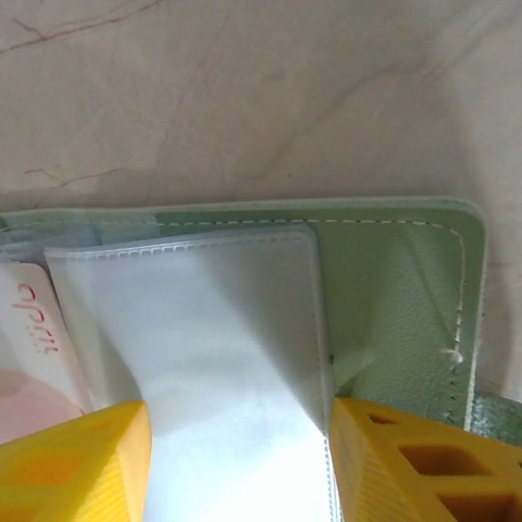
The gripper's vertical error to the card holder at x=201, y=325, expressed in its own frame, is 0.9 inches up.
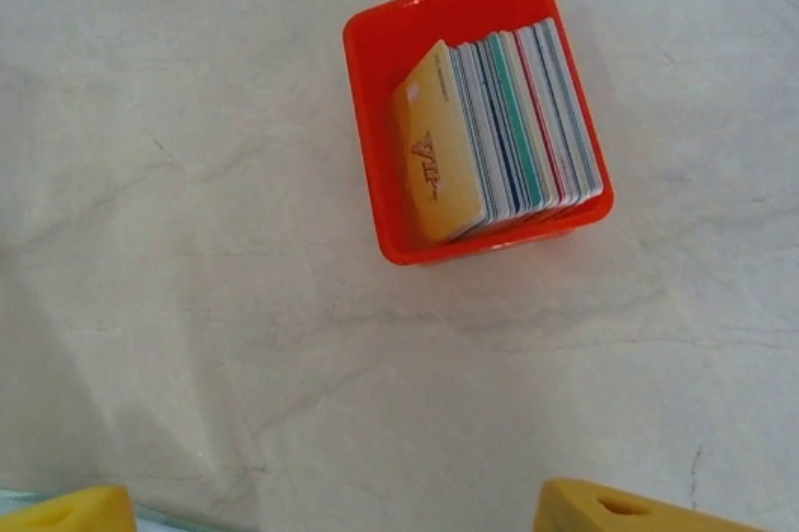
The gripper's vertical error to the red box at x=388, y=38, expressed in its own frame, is 2.2 inches up.
